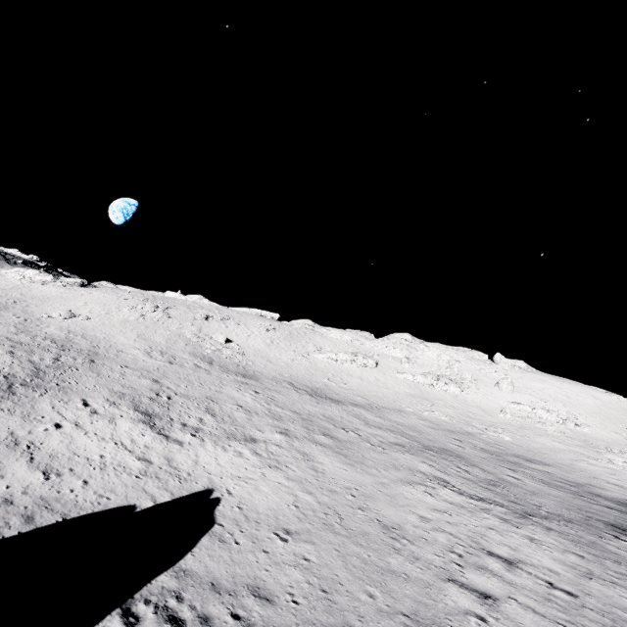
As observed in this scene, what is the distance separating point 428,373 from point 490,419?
47.4ft

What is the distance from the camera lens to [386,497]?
18172 mm

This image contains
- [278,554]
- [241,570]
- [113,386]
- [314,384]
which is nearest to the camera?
[241,570]

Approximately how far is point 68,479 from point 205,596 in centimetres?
915

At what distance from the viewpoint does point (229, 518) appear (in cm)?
1425

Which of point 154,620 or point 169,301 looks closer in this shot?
point 154,620

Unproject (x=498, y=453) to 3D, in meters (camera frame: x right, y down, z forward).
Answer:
(20.40, 15.42, 34.62)

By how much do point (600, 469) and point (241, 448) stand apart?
41.1 m

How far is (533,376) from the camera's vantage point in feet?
209

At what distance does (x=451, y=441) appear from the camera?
3503 cm

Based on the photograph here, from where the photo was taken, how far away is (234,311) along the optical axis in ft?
236

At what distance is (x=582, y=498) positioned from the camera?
962 inches

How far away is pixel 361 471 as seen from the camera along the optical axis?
835 inches

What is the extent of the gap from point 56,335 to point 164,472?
29.7 m

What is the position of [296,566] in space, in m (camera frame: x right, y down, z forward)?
(-0.64, 9.50, 11.77)

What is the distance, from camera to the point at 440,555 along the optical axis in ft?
43.9

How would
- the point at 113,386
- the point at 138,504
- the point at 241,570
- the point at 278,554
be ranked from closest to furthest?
the point at 241,570
the point at 278,554
the point at 138,504
the point at 113,386

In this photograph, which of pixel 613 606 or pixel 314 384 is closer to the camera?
pixel 613 606

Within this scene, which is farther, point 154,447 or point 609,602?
point 154,447

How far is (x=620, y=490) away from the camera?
3028 centimetres

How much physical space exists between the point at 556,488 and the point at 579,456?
1916cm

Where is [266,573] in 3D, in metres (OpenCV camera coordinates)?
(-1.67, 9.33, 11.25)

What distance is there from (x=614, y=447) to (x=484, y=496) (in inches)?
1473
